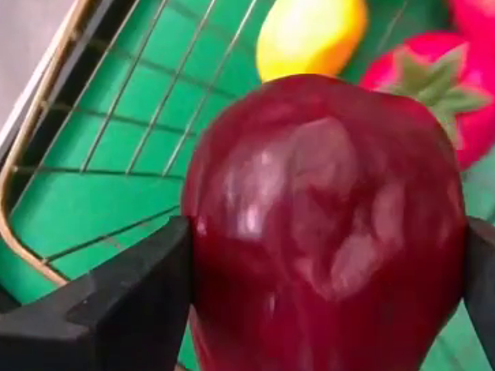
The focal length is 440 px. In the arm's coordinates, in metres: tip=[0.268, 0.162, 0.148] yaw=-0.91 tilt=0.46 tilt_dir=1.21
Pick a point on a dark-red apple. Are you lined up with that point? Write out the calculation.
Dark-red apple: at (322, 231)
Where the gripper would land: (328, 237)
Error right in the picture ≈ 0.003 m
Error up in the picture ≈ 0.004 m
Picture right, in the arm's axes = (cos(yaw), sin(yaw)) = (cos(-0.91), sin(-0.91)) = (0.614, -0.790)
Picture up, in the arm's axes = (-sin(yaw), cos(yaw)) = (0.790, 0.614)
Move = error right · picture right + error up · picture up = 0.003 · (0.614, -0.790) + 0.004 · (0.790, 0.614) = (0.005, 0.000) m
New position = tip + move = (0.268, 0.162) + (0.005, 0.000) = (0.273, 0.162) m
Distance to move = √(0.005² + 0.000²) = 0.005 m
Lined up (within 0.02 m)? 0.005 < 0.02, so yes
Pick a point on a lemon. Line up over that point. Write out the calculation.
Lemon: at (312, 22)
Where the gripper would land: (328, 237)
Error right in the picture ≈ -0.024 m
Error up in the picture ≈ 0.090 m
Picture right, in the arm's axes = (cos(yaw), sin(yaw)) = (cos(-0.91), sin(-0.91)) = (0.614, -0.790)
Picture up, in the arm's axes = (-sin(yaw), cos(yaw)) = (0.790, 0.614)
Move = error right · picture right + error up · picture up = -0.024 · (0.614, -0.790) + 0.090 · (0.790, 0.614) = (0.056, 0.074) m
New position = tip + move = (0.268, 0.162) + (0.056, 0.074) = (0.324, 0.236) m
Distance to move = √(0.056² + 0.074²) = 0.093 m
Lined up before the move (within 0.02 m)? 0.093 ≥ 0.02, so no
